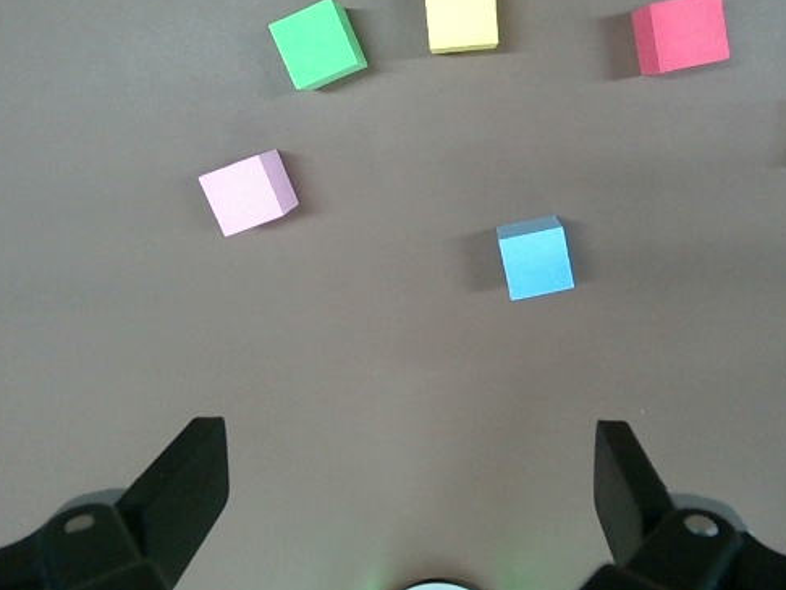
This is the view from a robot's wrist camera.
Q: From the camera's view, which side of the pink block @ (248, 193) should I push, left or right, to slide it toward the light blue block @ (536, 261)?
A: left
Q: Imagine arms parked at each side of the frame. Which arm, left or right, would need to stretch less to reach the light blue block @ (536, 261)?
A: right
Q: I want a half-size crop that excludes the pink block @ (248, 193). Which half do I discard, right or left?
A: left
